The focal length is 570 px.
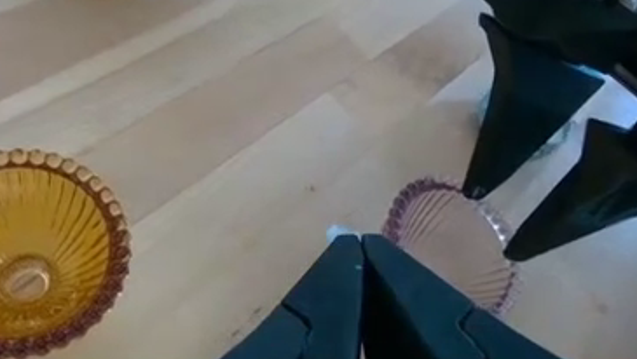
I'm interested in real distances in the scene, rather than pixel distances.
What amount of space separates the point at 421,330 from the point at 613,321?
37.9 cm

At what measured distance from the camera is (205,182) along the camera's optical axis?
12.31 inches

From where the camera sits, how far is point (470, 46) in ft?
1.470

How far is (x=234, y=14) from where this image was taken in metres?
0.368

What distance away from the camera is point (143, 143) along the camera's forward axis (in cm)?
30.7

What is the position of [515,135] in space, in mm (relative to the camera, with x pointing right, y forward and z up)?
(85, 245, 19)

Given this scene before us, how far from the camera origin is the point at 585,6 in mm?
157

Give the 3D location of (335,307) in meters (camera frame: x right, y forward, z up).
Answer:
(0.002, 0.074, -0.017)

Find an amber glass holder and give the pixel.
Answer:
(11, 251)

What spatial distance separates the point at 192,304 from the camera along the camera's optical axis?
11.18 inches

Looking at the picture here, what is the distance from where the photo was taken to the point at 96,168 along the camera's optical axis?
0.291 m

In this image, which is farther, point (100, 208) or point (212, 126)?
point (212, 126)

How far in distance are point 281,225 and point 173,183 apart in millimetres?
64

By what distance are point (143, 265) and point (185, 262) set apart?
0.069 feet

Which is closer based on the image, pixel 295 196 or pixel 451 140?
pixel 295 196

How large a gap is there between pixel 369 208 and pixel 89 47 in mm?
189

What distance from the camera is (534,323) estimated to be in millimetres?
363

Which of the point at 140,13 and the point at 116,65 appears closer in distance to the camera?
the point at 116,65
